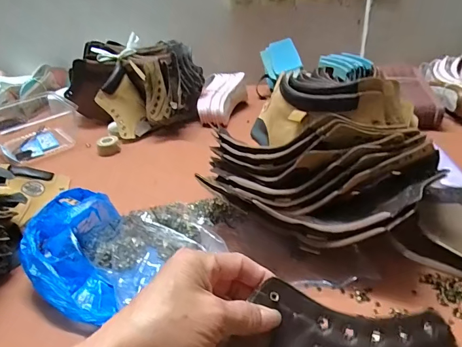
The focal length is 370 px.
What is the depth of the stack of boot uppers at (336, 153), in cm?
54.3
